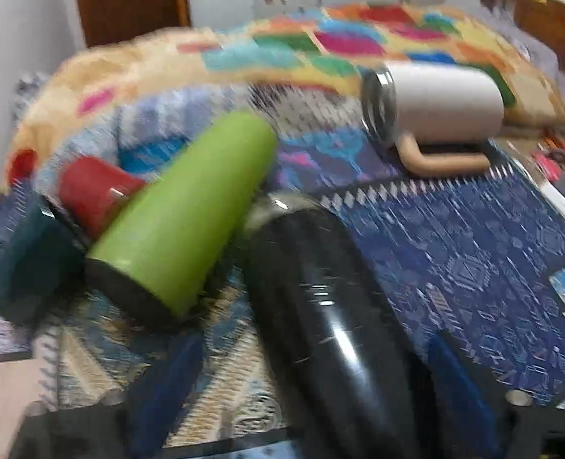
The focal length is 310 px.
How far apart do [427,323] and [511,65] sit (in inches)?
37.55

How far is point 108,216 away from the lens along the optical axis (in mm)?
178

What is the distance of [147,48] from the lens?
2.174 feet

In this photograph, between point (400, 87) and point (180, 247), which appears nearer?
point (180, 247)

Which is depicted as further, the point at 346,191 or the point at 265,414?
the point at 346,191

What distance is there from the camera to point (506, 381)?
4.95 inches

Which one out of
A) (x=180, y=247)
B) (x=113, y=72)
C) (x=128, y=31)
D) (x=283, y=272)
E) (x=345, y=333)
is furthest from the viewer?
(x=128, y=31)

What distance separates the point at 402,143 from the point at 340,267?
17.2 centimetres

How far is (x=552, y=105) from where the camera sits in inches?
23.99

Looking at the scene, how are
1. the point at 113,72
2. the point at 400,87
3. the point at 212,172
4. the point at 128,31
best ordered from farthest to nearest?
the point at 128,31
the point at 113,72
the point at 400,87
the point at 212,172

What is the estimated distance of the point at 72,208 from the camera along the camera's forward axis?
0.662 feet

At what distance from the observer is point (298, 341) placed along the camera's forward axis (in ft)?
0.369

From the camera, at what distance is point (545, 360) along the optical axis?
5.04 inches

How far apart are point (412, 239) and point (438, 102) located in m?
0.133

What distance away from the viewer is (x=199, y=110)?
0.437m

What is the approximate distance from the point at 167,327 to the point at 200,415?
0.055 m

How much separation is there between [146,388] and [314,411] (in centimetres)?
6.0

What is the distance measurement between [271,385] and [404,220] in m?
0.151

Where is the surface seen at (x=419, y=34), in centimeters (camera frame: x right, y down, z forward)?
(38.6, -59.4, 72.2)

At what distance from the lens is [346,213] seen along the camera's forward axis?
9.02 inches

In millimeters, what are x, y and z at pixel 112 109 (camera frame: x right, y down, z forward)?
(-286, -202, 432)

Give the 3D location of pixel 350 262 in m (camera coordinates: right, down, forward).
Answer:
(0.030, 0.015, 0.136)
